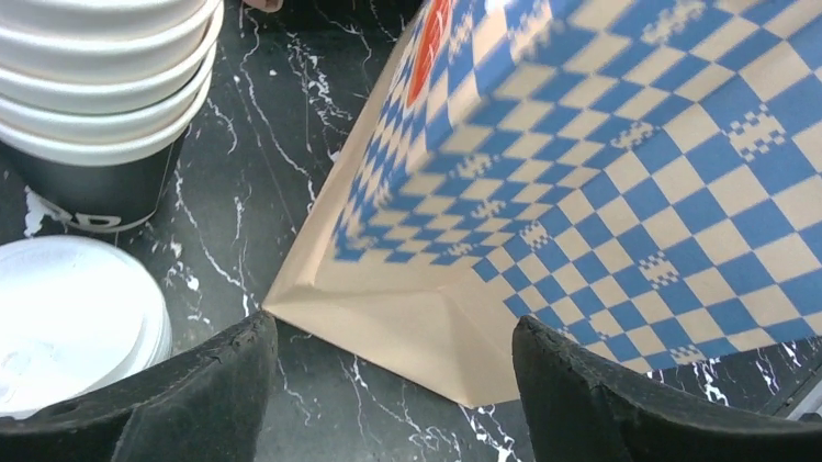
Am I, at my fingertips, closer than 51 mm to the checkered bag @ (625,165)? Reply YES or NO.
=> NO.
